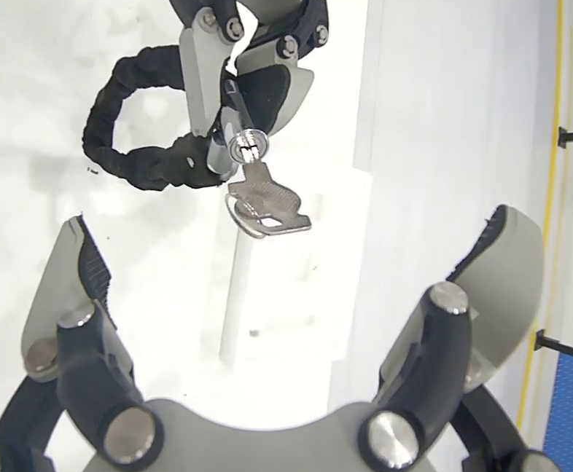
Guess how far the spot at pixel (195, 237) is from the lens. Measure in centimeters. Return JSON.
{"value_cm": 45.8}
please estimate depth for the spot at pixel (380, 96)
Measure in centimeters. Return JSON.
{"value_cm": 142.4}
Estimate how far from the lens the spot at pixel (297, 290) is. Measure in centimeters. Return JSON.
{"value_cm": 53.0}
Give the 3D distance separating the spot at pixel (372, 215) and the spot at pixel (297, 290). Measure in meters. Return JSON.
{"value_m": 1.043}
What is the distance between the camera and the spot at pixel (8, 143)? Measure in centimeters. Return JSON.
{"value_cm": 32.9}
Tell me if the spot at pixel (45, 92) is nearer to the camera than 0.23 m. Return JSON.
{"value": false}
